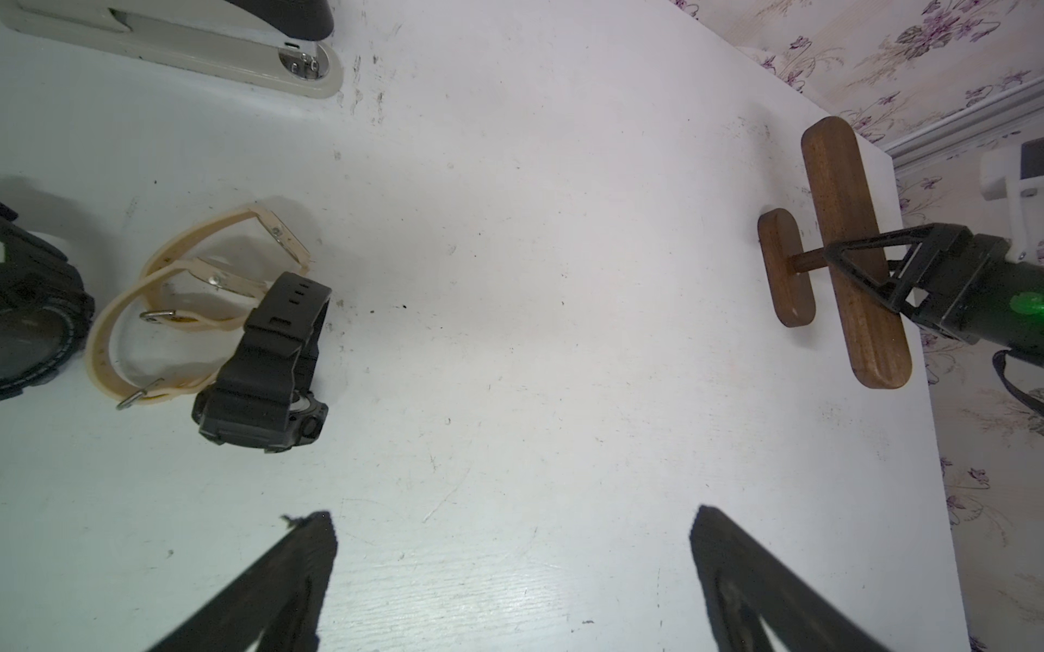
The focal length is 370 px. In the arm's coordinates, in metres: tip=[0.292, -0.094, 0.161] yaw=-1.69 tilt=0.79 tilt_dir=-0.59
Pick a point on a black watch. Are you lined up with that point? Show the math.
Black watch: pixel (265, 368)
Going straight down, the gripper lands at: (417, 457)
Gap right in the picture ≈ -0.075 m
Gap up in the picture ≈ 0.044 m
Picture right, in the arm's axes = (cos(yaw), sin(yaw)) = (cos(-1.69), sin(-1.69)) = (-0.119, -0.993)
Picture up, in the arm's axes = (-sin(yaw), cos(yaw)) = (0.993, -0.119)
Move = gap right × picture right + gap up × picture up = -0.075 × (-0.119, -0.993) + 0.044 × (0.993, -0.119) = (0.053, 0.069) m
New position = tip + move = (0.292, -0.094) + (0.053, 0.069) = (0.345, -0.025) m
Length of the move = √(0.053² + 0.069²) = 0.087 m
Lined up (within 0.02 m)? 0.087 ≥ 0.02, so no
